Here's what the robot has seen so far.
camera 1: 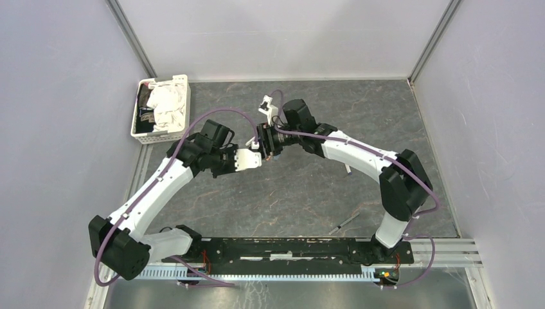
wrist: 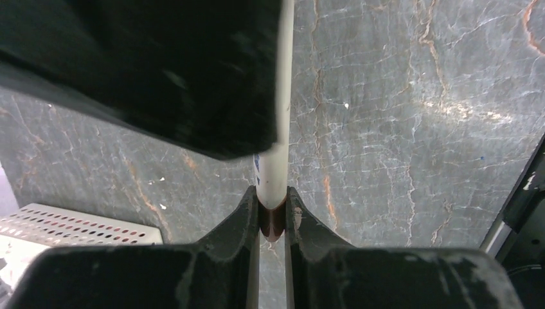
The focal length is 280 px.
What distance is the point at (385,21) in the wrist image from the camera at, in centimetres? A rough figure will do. 23cm
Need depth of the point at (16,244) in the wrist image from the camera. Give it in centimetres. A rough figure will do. 39cm
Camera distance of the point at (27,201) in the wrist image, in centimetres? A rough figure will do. 49cm
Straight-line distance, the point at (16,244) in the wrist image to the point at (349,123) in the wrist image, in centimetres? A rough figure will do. 48cm
